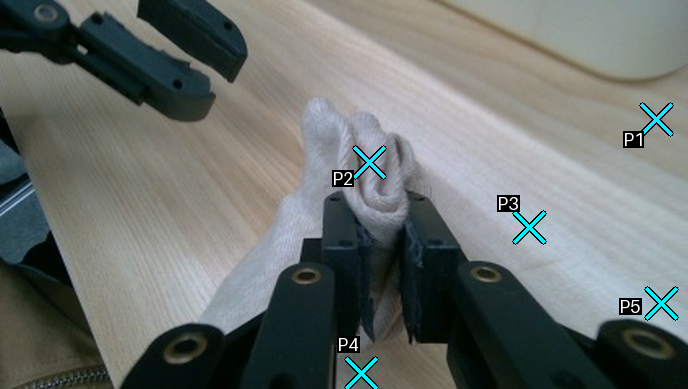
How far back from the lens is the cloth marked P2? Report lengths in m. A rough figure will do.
0.09 m.
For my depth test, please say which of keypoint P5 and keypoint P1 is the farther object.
Keypoint P1.
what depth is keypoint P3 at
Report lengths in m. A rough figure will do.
0.14 m.
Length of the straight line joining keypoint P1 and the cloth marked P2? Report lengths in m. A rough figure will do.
0.13 m.
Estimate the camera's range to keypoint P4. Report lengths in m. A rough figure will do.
0.12 m.
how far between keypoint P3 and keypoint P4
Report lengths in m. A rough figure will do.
0.08 m.
